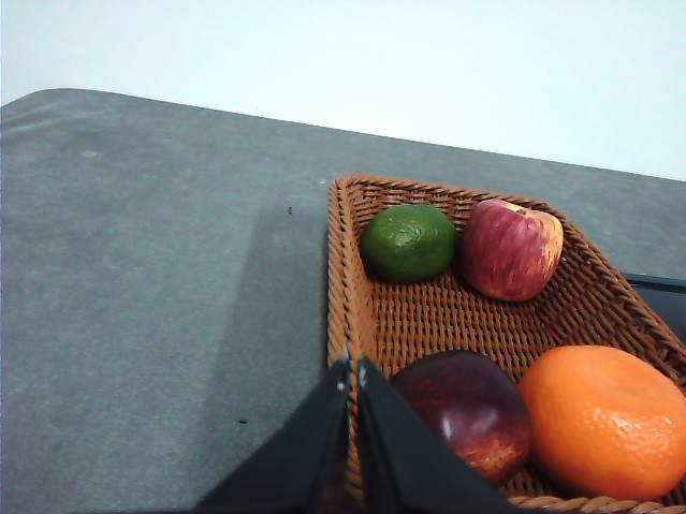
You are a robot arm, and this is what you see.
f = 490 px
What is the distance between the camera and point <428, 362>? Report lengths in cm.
21.9 centimetres.
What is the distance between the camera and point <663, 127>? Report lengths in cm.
72.5 centimetres.
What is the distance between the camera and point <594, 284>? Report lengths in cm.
33.1 centimetres.
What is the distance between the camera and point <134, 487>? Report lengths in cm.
22.0 centimetres.
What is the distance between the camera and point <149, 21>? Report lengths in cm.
64.5 centimetres.
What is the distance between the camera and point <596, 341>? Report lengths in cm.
30.9 centimetres.
